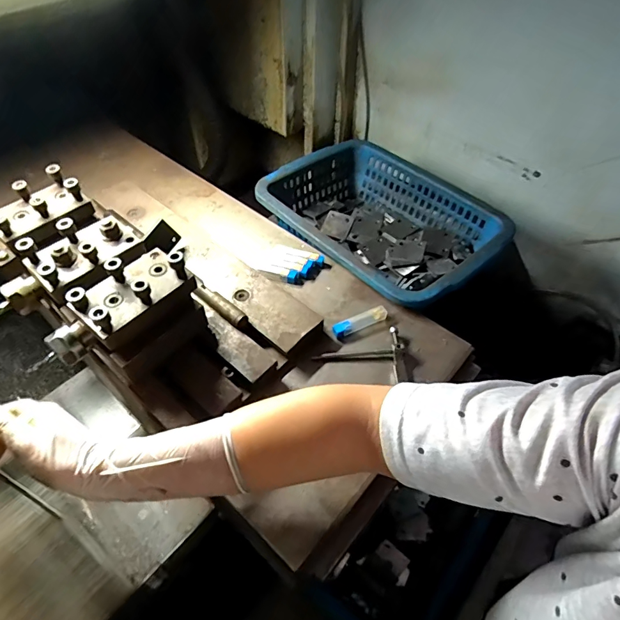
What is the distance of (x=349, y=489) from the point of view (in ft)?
1.251

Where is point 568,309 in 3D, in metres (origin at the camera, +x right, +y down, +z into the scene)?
(0.496, -0.002, 0.800)

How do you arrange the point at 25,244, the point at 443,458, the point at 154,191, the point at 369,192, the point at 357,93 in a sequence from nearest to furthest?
the point at 443,458 < the point at 25,244 < the point at 154,191 < the point at 369,192 < the point at 357,93

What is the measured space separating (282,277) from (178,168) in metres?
0.311

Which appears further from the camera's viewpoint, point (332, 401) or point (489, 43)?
point (489, 43)

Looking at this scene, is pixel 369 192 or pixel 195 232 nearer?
pixel 195 232

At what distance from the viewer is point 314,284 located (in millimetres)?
544

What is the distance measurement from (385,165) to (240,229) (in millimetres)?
300

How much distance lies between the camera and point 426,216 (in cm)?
70.9

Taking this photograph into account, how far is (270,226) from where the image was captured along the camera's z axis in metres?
0.615

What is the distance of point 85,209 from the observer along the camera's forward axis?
483mm

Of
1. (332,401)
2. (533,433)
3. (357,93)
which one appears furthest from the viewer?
(357,93)

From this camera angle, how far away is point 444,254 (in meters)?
0.623

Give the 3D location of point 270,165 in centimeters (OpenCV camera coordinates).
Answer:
(-11.2, -41.3, 118.9)

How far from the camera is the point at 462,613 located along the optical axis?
537 millimetres

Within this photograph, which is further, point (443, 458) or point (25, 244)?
point (25, 244)

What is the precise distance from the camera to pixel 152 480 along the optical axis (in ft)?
1.042

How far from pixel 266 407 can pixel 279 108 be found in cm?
69.1

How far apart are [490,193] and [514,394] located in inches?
24.79

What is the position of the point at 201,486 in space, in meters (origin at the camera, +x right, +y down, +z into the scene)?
(-0.084, 0.137, 0.323)

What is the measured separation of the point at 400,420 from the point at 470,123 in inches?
25.67

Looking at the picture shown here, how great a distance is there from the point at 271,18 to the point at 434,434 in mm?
745

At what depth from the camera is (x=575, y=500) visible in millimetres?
219
